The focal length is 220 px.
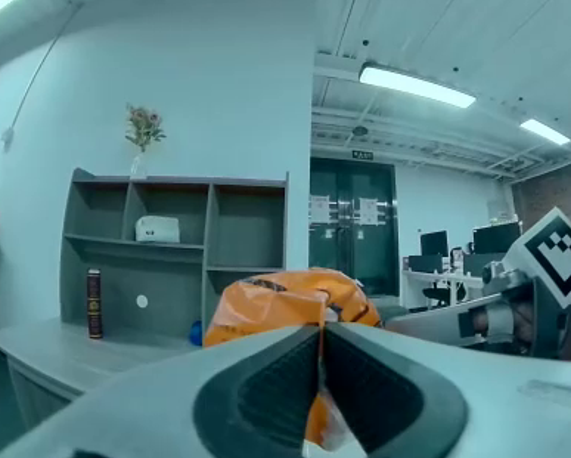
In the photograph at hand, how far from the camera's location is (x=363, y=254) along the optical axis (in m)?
3.566

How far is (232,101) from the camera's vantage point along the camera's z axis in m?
0.922

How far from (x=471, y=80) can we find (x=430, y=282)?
3199 mm

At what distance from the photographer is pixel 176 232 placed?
0.762m

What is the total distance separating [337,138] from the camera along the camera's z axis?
325.1 cm

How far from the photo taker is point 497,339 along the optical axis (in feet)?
0.369

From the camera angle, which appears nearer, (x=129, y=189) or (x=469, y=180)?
(x=129, y=189)

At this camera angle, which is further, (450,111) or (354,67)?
(450,111)

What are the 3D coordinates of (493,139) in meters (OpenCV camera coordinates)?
(3.478, -1.500, 2.648)

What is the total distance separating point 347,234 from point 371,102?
2049 millimetres

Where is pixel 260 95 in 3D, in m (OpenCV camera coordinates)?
(-0.127, -0.614, 0.933)

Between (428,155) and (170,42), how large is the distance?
13.604ft

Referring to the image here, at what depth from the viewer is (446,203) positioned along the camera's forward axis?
3.694m

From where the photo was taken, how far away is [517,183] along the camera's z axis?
11.669ft

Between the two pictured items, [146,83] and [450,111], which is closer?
[146,83]

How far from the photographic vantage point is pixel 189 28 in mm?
974

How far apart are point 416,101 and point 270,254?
109.12 inches
